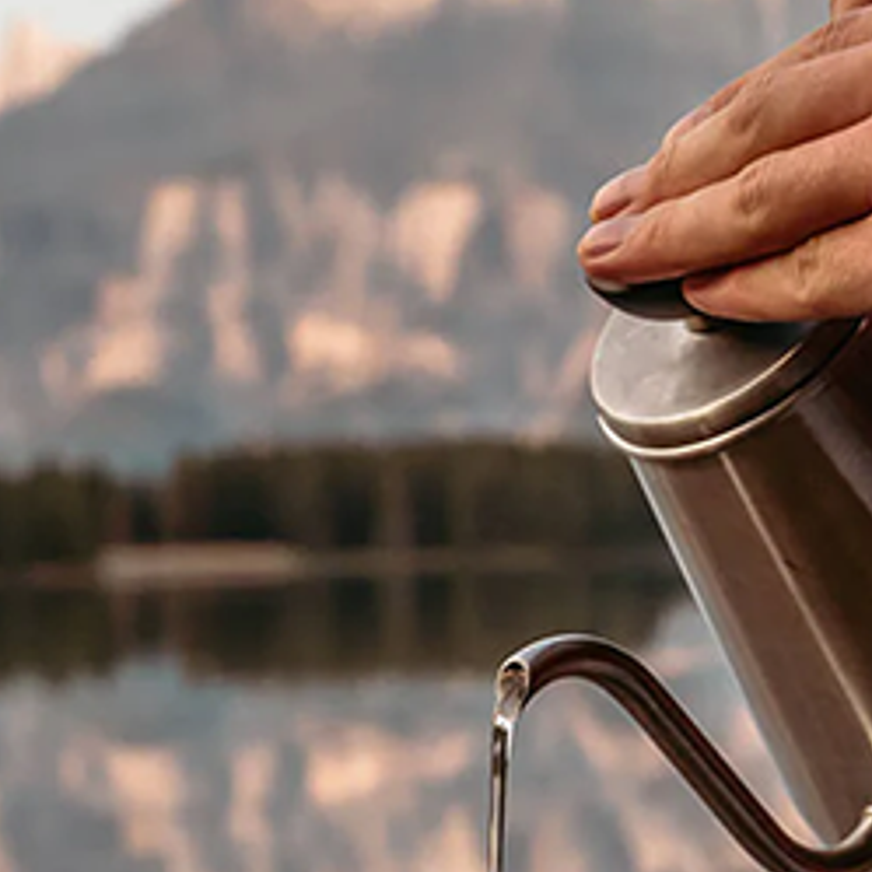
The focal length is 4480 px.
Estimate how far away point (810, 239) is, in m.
0.930
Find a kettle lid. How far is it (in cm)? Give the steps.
Position in the image: (702, 372)
Endpoints: (593, 390), (859, 327)
Apparent size = √((859 - 593)² + (390 - 327)²) = 273 px
Physical size ≈ 6.4 cm
Depth = focal length × physical size / apparent size = 4480 × 6.4 / 273 = 105.0 cm
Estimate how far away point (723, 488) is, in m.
1.067
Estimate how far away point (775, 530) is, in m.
1.070
